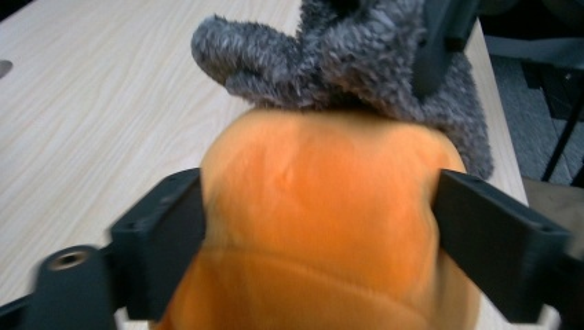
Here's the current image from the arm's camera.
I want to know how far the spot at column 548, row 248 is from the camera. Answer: ~6.1 cm
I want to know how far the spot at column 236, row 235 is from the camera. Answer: ~8.7 cm
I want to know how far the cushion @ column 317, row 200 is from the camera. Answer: ~8.3 cm
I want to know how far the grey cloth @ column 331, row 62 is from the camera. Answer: ~9.1 cm
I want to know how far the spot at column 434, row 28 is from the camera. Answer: ~9.1 cm
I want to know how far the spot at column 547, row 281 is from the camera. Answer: ~6.2 cm
